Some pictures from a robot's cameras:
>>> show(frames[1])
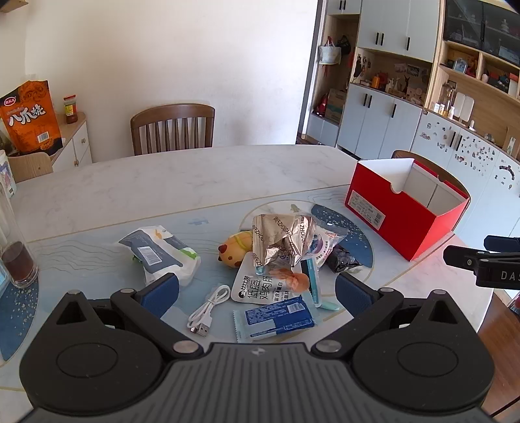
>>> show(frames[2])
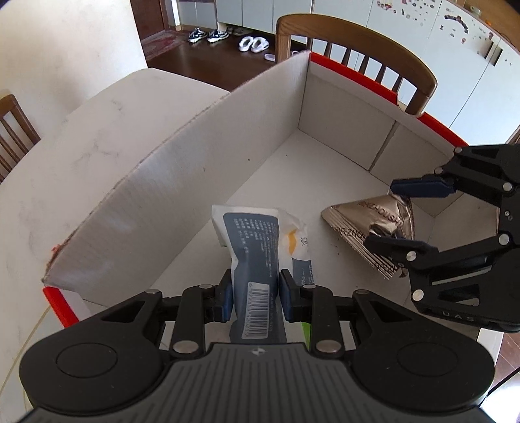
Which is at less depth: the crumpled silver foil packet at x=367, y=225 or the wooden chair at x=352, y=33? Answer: crumpled silver foil packet
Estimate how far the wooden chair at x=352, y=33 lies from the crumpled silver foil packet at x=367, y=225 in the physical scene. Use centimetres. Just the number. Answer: 57.5
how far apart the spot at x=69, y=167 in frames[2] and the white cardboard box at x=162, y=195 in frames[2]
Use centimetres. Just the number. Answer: 23.7
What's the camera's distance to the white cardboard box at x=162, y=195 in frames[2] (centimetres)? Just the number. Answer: 15.2
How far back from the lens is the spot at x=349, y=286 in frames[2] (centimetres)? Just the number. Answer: 20.2
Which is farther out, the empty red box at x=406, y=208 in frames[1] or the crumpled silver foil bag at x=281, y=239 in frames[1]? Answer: empty red box
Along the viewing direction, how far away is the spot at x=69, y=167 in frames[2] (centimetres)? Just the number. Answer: 26.2
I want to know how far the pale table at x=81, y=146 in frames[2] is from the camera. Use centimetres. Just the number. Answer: 27.8
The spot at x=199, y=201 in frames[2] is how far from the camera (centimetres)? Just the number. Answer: 19.5
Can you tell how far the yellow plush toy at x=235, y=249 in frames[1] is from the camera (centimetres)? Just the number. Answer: 33.5
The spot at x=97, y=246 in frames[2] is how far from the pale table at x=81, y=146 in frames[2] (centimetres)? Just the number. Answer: 25.8
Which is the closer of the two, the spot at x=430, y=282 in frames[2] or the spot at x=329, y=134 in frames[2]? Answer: spot at x=430, y=282 in frames[2]
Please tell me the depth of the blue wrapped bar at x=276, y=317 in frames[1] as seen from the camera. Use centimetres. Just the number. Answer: 27.3
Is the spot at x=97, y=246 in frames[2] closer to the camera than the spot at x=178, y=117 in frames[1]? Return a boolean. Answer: true
